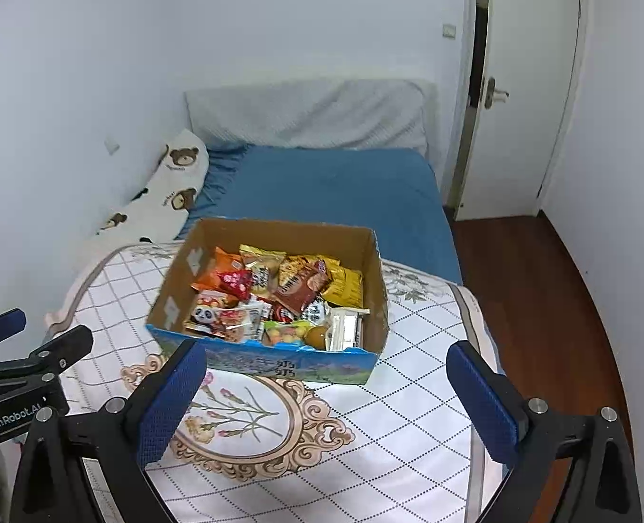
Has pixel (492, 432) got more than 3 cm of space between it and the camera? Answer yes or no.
Yes.
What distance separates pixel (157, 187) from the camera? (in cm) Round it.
~120 cm.
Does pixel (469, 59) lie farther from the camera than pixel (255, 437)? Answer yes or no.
Yes.
